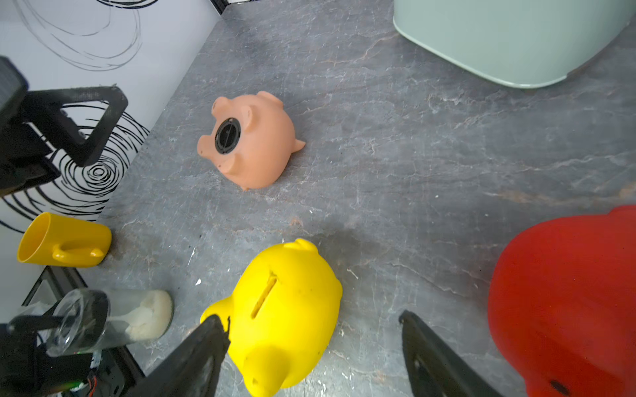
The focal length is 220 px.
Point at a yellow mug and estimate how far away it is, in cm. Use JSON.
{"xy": [60, 240], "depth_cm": 37.4}
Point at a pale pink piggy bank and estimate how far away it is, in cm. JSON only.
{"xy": [250, 145], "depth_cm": 25.7}
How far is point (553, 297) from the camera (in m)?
0.119
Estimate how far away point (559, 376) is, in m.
0.115
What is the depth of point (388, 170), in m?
0.277
